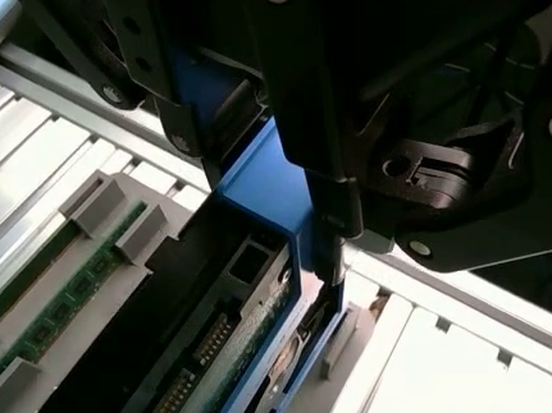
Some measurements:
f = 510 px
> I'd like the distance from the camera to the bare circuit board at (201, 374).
Looks like 12.0cm.
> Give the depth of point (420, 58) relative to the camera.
7.2cm, roughly.
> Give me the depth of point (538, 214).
I'd estimate 8.0cm.
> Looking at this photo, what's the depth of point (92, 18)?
10.9cm.
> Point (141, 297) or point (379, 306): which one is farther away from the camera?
It would be point (379, 306).
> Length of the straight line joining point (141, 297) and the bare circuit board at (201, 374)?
Around 2.3cm, point to point.
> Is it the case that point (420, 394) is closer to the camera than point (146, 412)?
No
